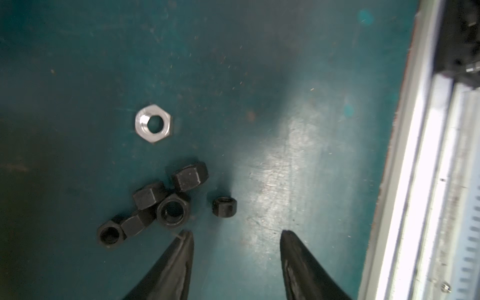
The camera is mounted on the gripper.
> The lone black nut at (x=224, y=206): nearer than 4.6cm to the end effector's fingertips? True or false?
true
